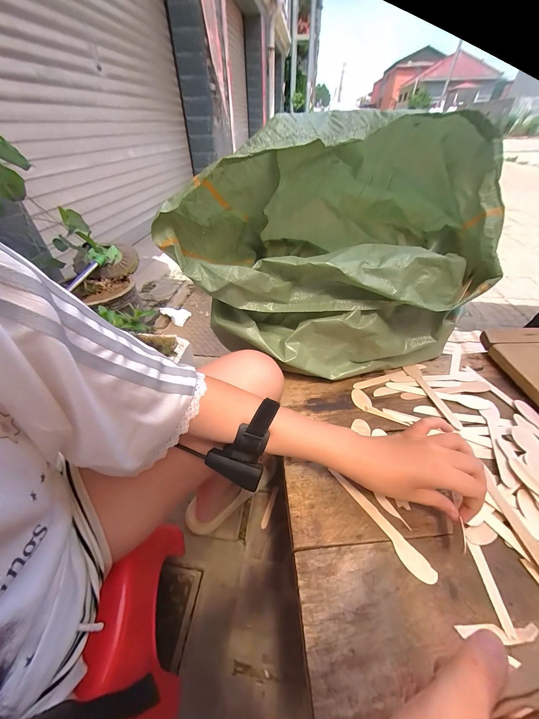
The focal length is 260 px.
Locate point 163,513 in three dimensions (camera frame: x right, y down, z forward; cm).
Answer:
(-15.3, 22.3, 38.3)

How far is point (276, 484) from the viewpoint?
718 millimetres

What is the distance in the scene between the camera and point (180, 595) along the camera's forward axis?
0.564 meters

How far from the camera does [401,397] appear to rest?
453 mm

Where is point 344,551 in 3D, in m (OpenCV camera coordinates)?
(0.081, 0.206, 0.285)

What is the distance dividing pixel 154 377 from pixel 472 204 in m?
0.494

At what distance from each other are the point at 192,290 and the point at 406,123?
139.6 centimetres

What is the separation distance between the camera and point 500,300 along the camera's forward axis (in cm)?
156.2

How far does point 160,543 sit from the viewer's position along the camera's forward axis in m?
0.564

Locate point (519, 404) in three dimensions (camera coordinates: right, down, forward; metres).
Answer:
(0.409, 0.073, 0.434)

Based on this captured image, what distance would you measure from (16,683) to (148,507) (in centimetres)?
16.7

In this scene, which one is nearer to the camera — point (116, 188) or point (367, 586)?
point (367, 586)

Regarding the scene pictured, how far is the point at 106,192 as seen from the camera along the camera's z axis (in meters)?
1.896

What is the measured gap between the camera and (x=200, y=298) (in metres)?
1.538

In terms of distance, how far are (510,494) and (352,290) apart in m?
0.332

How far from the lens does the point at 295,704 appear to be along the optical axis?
0.460 metres

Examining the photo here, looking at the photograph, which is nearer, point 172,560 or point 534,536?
point 534,536

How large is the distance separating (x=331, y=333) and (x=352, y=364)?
0.256 feet

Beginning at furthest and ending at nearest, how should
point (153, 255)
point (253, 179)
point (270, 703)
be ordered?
1. point (153, 255)
2. point (270, 703)
3. point (253, 179)

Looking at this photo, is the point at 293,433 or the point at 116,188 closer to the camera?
the point at 293,433

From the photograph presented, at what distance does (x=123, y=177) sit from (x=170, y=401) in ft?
7.722

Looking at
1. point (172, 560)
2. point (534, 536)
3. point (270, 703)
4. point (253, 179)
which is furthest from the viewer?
point (172, 560)

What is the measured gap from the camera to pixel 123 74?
168.5cm
